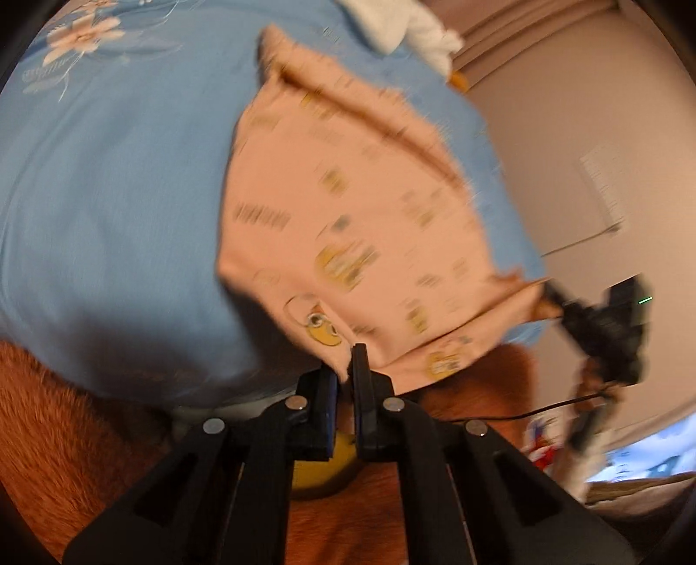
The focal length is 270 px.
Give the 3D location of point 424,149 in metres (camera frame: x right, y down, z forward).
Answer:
(0.109, -0.195, 0.339)

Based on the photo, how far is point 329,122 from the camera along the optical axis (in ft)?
0.713

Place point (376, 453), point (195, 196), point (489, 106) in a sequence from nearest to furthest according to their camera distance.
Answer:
point (376, 453) < point (195, 196) < point (489, 106)

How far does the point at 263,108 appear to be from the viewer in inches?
6.56

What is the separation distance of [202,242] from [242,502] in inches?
4.60

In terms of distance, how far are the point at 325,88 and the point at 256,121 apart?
0.113 m

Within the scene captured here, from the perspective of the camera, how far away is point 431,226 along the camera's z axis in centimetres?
26.7

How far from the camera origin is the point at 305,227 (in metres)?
0.159

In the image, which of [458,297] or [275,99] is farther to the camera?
[458,297]

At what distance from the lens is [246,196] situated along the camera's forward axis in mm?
137

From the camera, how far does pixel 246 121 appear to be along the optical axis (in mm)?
152

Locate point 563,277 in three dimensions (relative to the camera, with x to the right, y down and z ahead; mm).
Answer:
(967, -30, 916)

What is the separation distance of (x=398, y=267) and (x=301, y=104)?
0.562 ft

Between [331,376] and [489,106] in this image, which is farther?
[489,106]

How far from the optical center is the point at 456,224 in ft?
1.043

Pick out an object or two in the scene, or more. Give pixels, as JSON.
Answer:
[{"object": "pale wall", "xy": [565, 144]}]

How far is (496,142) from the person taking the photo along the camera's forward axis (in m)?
1.209

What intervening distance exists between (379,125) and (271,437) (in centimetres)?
32.3
